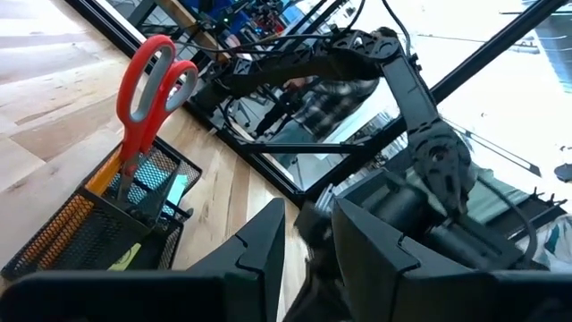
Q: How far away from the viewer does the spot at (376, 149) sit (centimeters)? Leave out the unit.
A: 71.5
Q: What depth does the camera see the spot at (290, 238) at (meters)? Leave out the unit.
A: 0.616
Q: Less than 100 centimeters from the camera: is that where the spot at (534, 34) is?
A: nope
